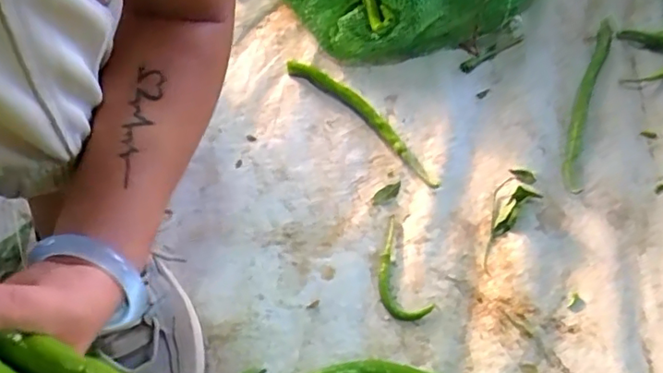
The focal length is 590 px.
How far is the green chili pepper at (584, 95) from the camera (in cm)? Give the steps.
Edge pixels: (604, 18), (568, 190)
Actual size ≈ 20.0 cm
Size in pixels = √((604 - 568)² + (190 - 18)²) = 176 px
Distance = focal length · actual size / size in pixels = 590 · 20.0 / 176 = 67.0 cm
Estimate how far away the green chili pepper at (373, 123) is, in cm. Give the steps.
Edge pixels: (287, 61), (440, 184)
Actual size ≈ 21.7 cm
Size in pixels = √((440 - 287)² + (184 - 61)²) = 196 px
Distance = focal length · actual size / size in pixels = 590 · 21.7 / 196 = 65.3 cm
